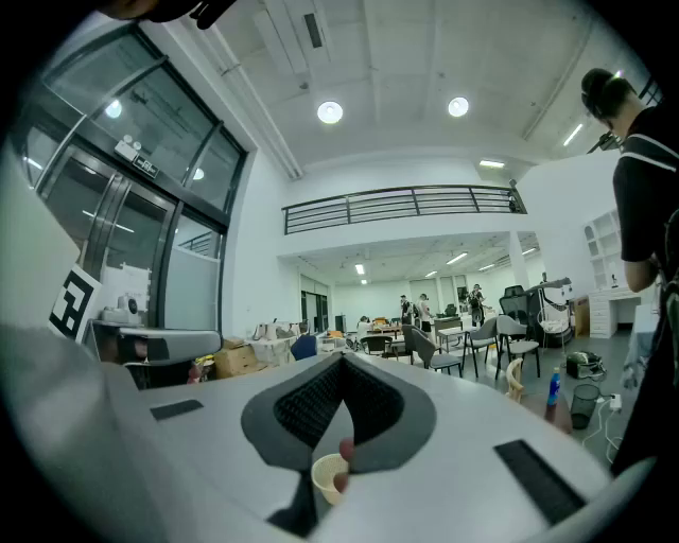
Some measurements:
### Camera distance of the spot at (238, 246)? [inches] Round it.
99 inches.

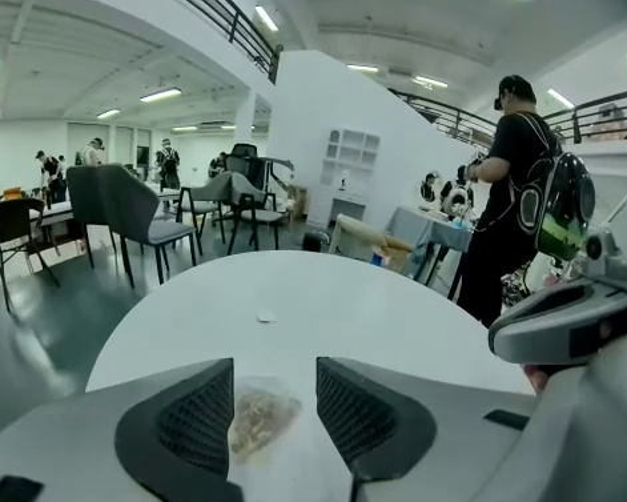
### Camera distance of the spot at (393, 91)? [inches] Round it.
196 inches.

